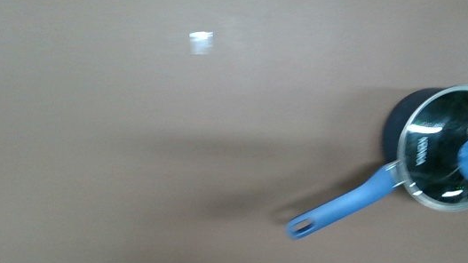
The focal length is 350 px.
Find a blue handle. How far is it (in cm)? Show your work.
Pixel: (381, 182)
Endpoints: (290, 235), (393, 176)
Apparent span = sqrt((393 - 290)^2 + (235 - 176)^2) = 119 px
True span: about 16.2 cm
Depth = focal length * true span / apparent span = 350 * 16.2 / 119 = 47.6 cm
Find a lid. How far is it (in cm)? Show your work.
Pixel: (460, 141)
Endpoints: (460, 85), (460, 209)
Apparent span = 209 - 85 = 124 px
True span: about 17.3 cm
Depth = focal length * true span / apparent span = 350 * 17.3 / 124 = 48.8 cm
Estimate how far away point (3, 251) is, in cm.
53.2
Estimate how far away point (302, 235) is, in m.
0.459
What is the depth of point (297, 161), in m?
0.535
